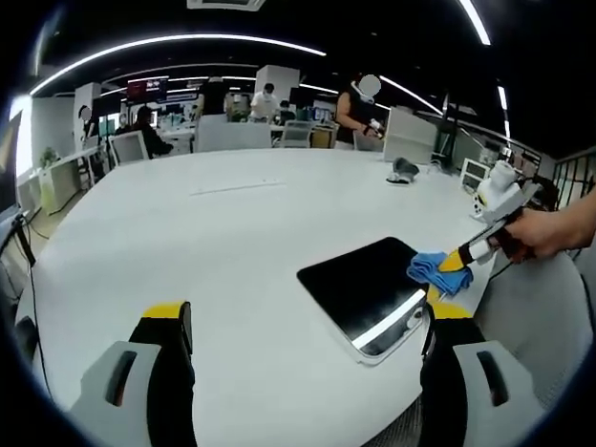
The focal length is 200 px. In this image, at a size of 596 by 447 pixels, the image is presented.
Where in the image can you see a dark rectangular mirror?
(364, 289)

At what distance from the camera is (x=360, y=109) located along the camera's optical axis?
1510 millimetres

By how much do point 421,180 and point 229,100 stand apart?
2247mm

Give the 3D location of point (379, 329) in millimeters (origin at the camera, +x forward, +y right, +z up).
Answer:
(205, 97, -127)

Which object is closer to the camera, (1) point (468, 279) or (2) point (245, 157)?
(1) point (468, 279)

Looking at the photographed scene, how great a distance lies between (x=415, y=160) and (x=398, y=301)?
1466mm

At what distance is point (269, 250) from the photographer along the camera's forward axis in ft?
1.103

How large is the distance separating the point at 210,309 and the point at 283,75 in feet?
18.248

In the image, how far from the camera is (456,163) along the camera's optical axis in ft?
4.816

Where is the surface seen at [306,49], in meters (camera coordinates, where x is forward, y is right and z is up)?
(3.524, 0.157, 4.187)

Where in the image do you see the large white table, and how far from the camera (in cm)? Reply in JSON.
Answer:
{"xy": [219, 225], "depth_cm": 39.3}

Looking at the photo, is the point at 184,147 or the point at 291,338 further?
the point at 184,147

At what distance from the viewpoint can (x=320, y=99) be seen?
467.5 cm

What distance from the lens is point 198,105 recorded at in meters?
1.923

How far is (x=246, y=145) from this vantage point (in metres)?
1.213

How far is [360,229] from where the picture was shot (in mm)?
416

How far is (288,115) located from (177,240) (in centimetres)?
419.2

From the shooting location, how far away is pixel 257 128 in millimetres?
1211

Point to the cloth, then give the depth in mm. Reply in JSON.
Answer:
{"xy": [432, 272], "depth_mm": 271}

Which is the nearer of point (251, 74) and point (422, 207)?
point (422, 207)
